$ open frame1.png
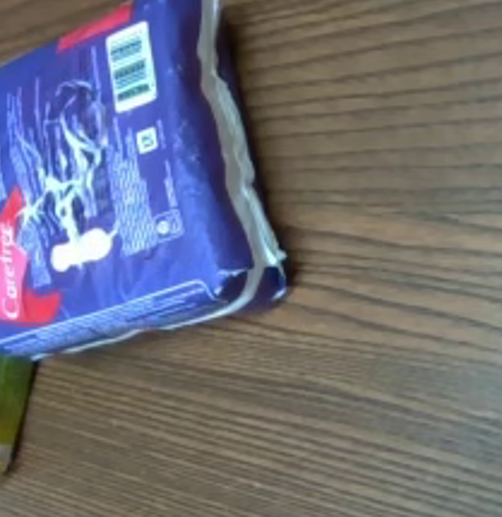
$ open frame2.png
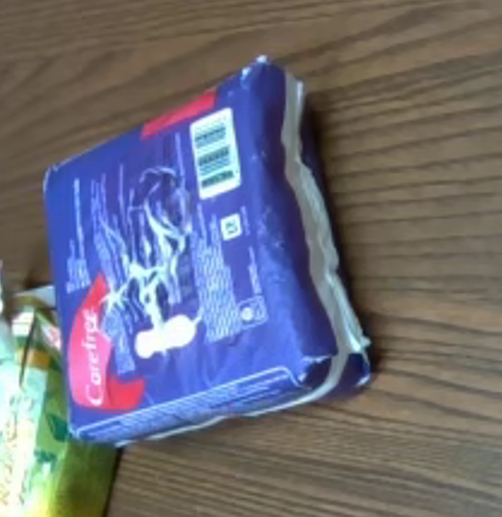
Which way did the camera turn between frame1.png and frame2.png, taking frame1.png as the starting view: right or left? Left
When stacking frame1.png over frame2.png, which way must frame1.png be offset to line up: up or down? Down
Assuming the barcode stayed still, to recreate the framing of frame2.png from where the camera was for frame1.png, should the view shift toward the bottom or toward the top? Toward the top
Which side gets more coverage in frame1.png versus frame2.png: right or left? Right
